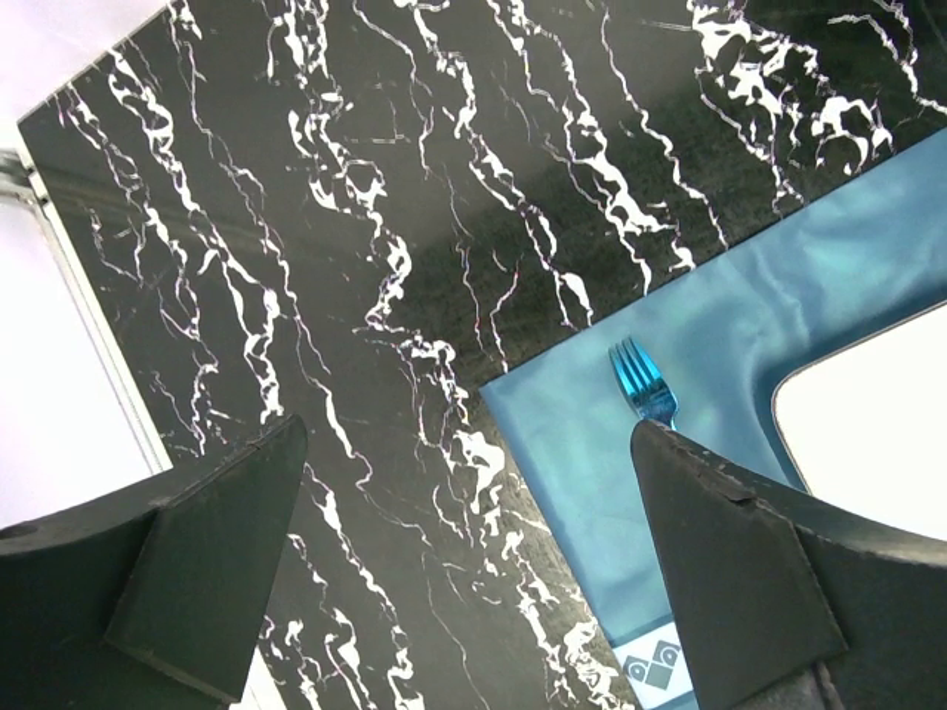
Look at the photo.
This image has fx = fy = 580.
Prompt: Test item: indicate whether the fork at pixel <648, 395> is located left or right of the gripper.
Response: right

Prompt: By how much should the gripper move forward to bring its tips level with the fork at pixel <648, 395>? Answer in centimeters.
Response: 13.6

